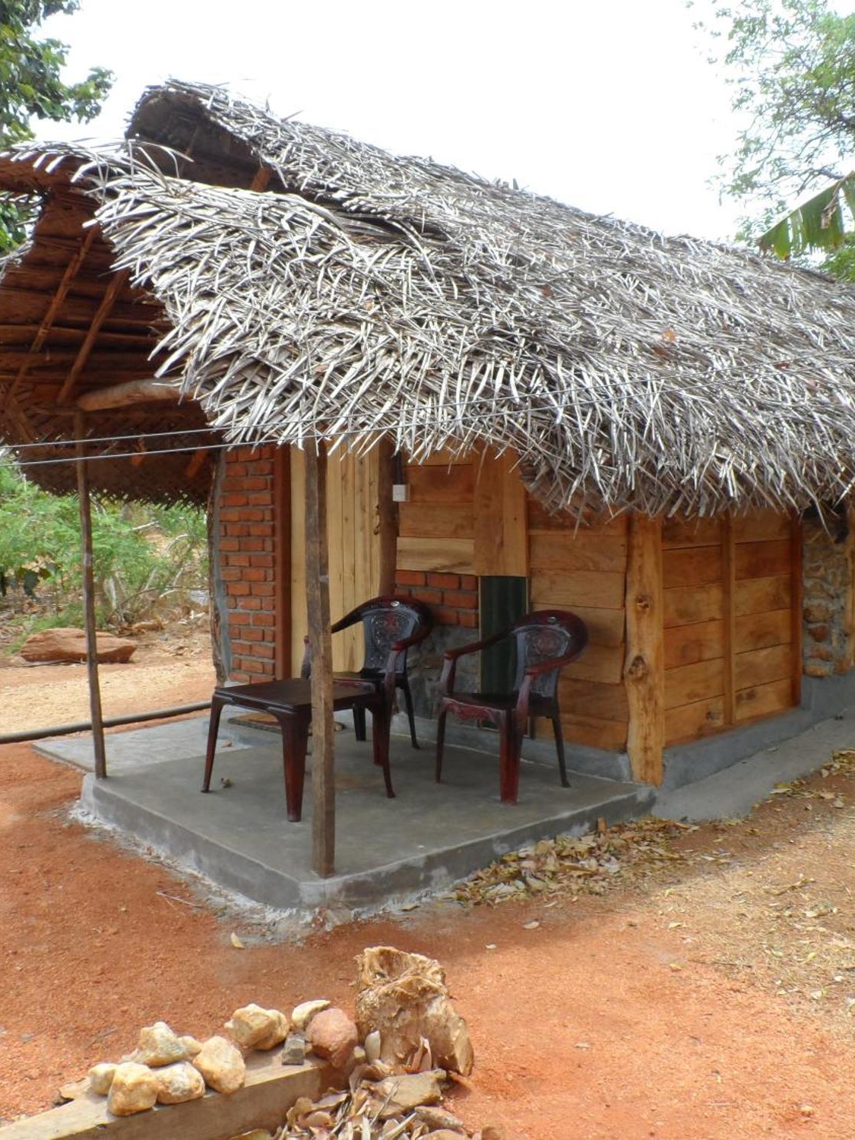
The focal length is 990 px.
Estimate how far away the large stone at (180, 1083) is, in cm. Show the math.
Opposite edges: (155, 1083), (205, 1083)
Physical span ≈ 13.0 cm
Span in pixels = 205 - 155 = 50 px
Distance = focal length × physical span / span in pixels = 990 × 13.0 / 50 = 257.4 cm
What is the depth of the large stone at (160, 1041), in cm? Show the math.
Opposite edges: (134, 1053), (194, 1053)
Physical span ≈ 16.3 cm
Span in pixels = 194 - 134 = 60 px
Distance = focal length × physical span / span in pixels = 990 × 16.3 / 60 = 268.9 cm
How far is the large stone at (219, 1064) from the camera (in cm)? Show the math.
Opposite edges: (206, 1039), (237, 1090)
Physical span ≈ 16.2 cm
Span in pixels = √((237 - 206)² + (1090 - 1039)²) = 60 px
Distance = focal length × physical span / span in pixels = 990 × 16.2 / 60 = 267.3 cm
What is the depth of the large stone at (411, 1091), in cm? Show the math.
Opposite edges: (375, 1089), (446, 1079)
Physical span ≈ 20.4 cm
Span in pixels = √((446 - 375)² + (1089 - 1079)²) = 72 px
Distance = focal length × physical span / span in pixels = 990 × 20.4 / 72 = 280.5 cm
